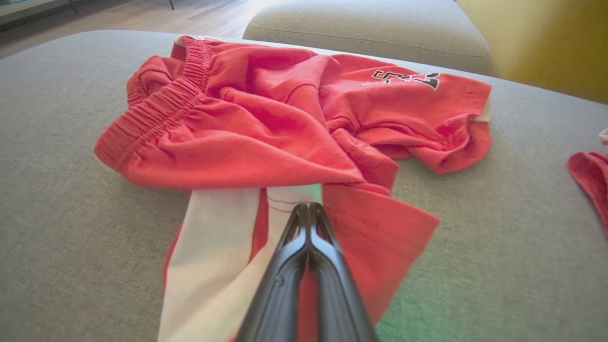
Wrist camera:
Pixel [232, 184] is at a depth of 102 millimeters.
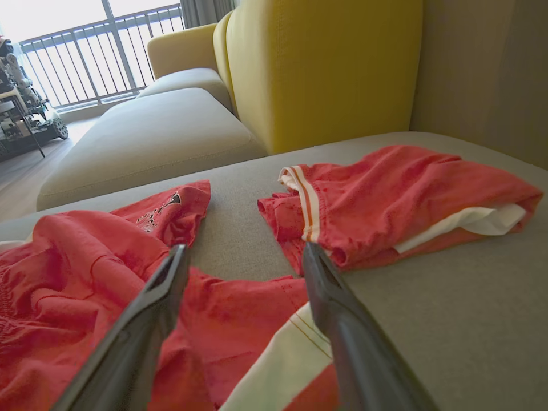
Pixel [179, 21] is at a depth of 2801 millimeters.
